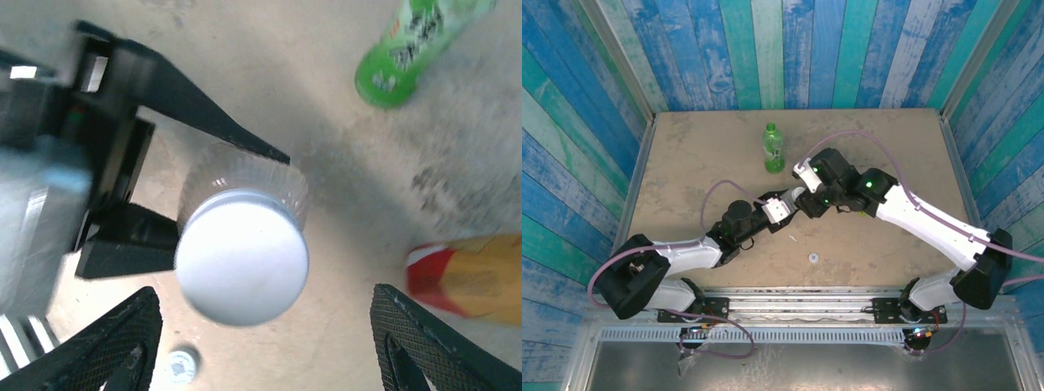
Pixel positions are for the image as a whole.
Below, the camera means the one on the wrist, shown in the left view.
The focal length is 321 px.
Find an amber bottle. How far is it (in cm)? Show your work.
Position in the image: (473, 273)
Edges: (463, 239), (463, 316)
Apparent span = 316 - 239 = 77 px
Actual span ≈ 5.9 cm
Distance from the camera = focal length * actual span / apparent span = 321 * 5.9 / 77 = 24.6 cm
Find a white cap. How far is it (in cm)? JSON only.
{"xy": [242, 264], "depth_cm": 8.9}
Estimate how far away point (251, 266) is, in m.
0.089
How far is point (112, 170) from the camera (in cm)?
13.9
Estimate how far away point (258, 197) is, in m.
0.094
